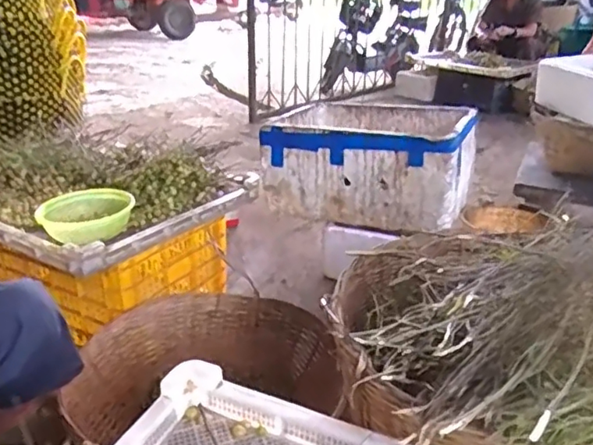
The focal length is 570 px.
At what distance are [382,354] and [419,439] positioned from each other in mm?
204

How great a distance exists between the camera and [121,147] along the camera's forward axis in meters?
1.612

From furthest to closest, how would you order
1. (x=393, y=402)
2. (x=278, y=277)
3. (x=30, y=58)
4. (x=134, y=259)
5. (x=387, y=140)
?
(x=30, y=58) → (x=278, y=277) → (x=387, y=140) → (x=134, y=259) → (x=393, y=402)

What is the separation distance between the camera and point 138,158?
145.9 cm

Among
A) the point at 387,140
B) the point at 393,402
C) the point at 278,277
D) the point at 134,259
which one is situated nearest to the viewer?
the point at 393,402

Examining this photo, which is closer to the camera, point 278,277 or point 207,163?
point 207,163

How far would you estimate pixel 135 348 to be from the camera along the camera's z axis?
1.200 metres

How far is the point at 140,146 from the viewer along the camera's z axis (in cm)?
146.1

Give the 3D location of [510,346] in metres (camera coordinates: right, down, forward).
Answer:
(0.254, 0.147, 0.680)

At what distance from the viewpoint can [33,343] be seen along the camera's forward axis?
815 millimetres

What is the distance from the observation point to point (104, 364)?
3.718ft

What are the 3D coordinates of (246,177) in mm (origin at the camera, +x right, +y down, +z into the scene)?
(-117, -106, 1357)

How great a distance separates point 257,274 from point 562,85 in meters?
1.162

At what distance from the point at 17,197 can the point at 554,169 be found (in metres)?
1.645

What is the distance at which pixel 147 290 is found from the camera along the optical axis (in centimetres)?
121.0

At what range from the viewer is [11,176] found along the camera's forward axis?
1372 mm

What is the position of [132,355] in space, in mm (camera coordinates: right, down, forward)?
(-344, 279, 1202)

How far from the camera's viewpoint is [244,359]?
1.230 m

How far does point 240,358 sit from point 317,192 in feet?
1.683

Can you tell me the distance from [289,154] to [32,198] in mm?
652

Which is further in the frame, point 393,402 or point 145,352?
point 145,352

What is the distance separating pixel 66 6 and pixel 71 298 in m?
1.152

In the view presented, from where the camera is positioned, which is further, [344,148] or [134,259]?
[344,148]
